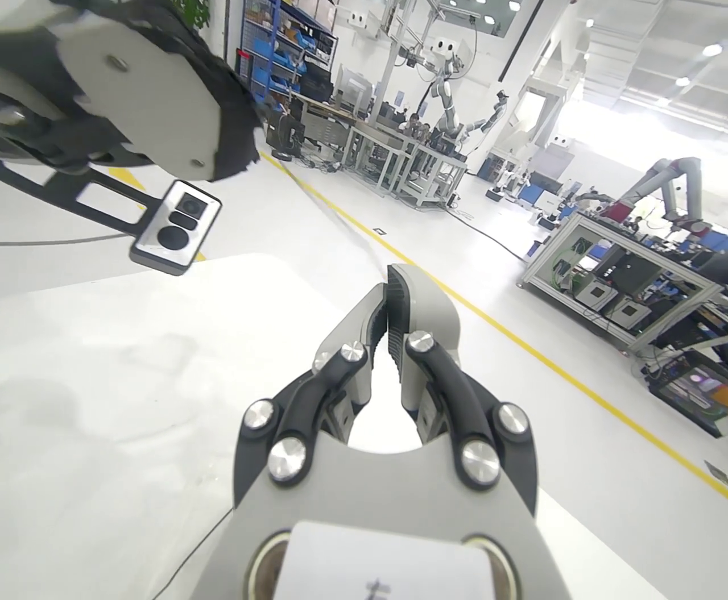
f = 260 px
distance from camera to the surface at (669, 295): 2.43 m
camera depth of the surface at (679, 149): 4.39 m
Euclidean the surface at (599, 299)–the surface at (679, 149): 4.14 m
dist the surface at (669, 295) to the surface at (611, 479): 2.13 m
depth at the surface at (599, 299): 2.69 m
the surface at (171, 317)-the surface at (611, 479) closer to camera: The surface at (171, 317)
